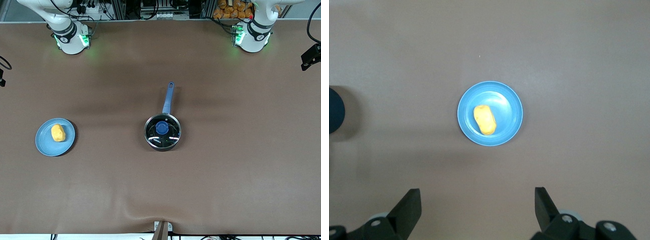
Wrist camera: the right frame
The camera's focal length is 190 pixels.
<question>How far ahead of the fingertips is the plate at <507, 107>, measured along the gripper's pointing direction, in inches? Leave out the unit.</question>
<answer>17.2</answer>
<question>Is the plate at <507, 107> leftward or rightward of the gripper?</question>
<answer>right</answer>
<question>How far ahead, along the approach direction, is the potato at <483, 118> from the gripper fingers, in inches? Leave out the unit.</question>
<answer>15.8</answer>
